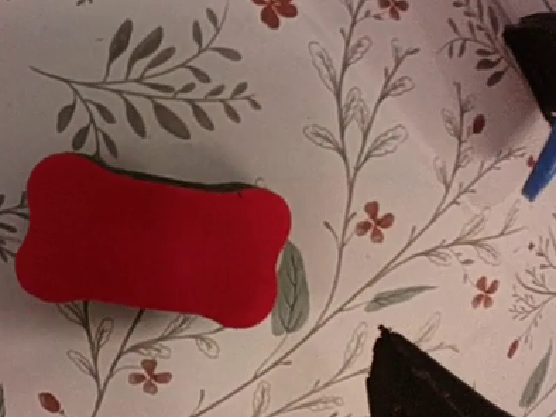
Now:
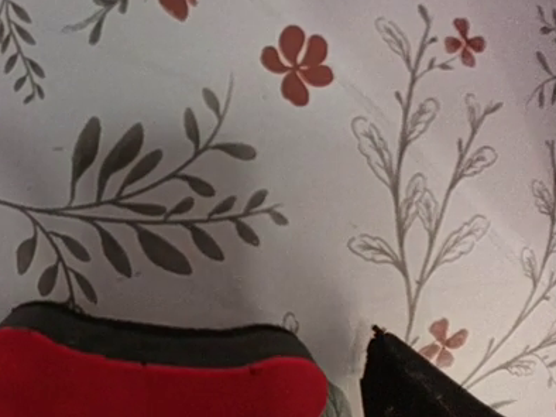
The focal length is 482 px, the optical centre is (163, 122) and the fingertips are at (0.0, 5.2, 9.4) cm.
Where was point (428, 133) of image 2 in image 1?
[363, 60]
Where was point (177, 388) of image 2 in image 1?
[185, 204]
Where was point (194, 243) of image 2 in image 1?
[193, 116]
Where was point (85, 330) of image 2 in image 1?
[111, 170]
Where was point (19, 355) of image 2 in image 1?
[65, 174]
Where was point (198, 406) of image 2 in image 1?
[200, 220]
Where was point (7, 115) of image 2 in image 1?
[62, 12]
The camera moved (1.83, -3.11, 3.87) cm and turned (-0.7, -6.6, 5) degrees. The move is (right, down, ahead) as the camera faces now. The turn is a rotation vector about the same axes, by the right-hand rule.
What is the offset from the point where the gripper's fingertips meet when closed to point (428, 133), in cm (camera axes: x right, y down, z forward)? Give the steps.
Same point in image 1: (363, 60)
Lens distortion: too large to triangulate
Depth ≈ 10.2 cm
Right of the camera ≈ 6.2 cm
Down from the camera ≈ 0.3 cm
From the fingertips = (right, down, depth) - fingertips = (6.2, 0.3, 10.2) - (0.0, 5.2, 9.4) = (6.2, -4.9, 0.8) cm
Between the fingers? no
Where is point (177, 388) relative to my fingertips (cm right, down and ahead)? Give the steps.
Same point in image 1: (185, 204)
Lens distortion: too large to triangulate
Depth ≈ 8.0 cm
Right of the camera ≈ 0.3 cm
Down from the camera ≈ 4.9 cm
From the fingertips = (right, down, depth) - fingertips = (0.3, 4.9, 8.0) - (0.0, 5.2, 9.4) = (0.3, -0.3, -1.4) cm
Between the fingers? yes
